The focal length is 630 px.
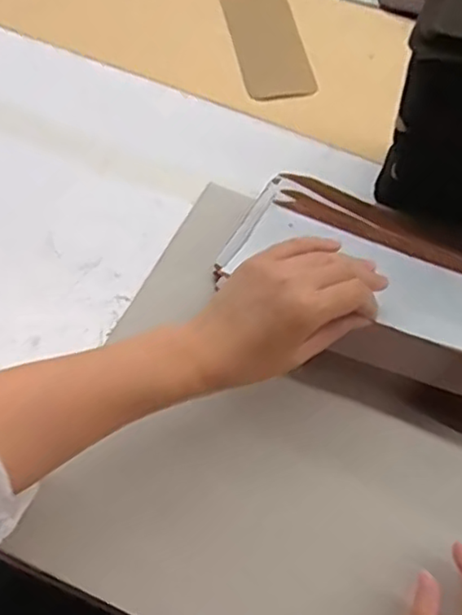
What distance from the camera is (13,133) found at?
25.18 inches

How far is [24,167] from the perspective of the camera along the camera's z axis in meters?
0.619

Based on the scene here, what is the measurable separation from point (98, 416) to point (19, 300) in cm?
19.0

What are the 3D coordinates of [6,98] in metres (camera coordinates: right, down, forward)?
(-0.219, -0.200, 0.664)

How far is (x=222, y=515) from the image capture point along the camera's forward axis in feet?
1.590

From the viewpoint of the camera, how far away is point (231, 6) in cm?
74.2

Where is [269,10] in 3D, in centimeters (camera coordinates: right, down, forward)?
(4.3, -31.5, 73.1)

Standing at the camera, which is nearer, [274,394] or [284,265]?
[284,265]

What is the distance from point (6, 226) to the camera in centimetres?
58.2

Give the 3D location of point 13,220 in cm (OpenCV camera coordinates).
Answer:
(-19.2, -7.3, 58.6)

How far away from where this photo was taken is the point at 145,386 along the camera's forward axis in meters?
0.400

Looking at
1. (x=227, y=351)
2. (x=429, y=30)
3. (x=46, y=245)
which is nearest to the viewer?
(x=227, y=351)

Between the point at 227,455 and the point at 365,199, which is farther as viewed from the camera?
the point at 365,199

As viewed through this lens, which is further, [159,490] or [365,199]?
[365,199]

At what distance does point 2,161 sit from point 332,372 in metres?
0.367

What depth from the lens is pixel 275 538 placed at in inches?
18.74

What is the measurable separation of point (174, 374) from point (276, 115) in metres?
0.355

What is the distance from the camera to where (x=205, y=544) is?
0.478 m

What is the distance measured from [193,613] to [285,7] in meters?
0.623

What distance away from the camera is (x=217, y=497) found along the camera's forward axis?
48.7 centimetres

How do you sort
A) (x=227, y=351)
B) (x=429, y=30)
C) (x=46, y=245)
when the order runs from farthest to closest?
(x=46, y=245)
(x=429, y=30)
(x=227, y=351)

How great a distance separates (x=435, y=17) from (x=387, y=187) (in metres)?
0.143

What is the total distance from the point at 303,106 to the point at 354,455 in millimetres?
361
